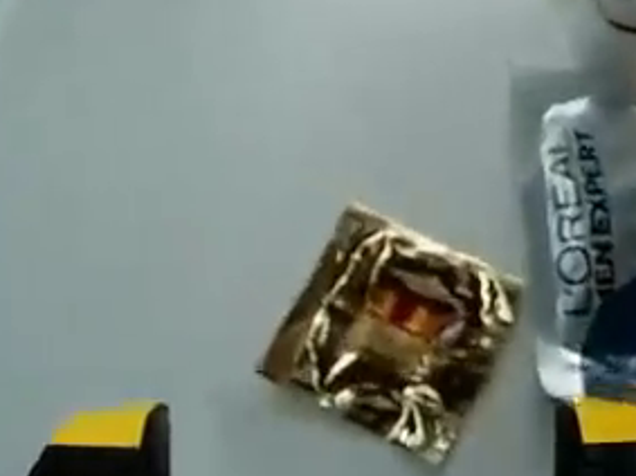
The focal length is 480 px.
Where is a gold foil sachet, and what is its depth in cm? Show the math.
Location: (392, 333)
Edge pixels: (306, 283), (489, 379)
Apparent size = √((489 − 306)² + (379 − 283)²) = 207 px
Real size ≈ 6.5 cm
Distance from the camera = focal length × real size ÷ apparent size = 480 × 6.5 ÷ 207 = 15.1 cm
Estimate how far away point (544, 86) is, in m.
0.165
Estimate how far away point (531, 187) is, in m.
0.153
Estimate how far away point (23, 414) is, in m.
0.146
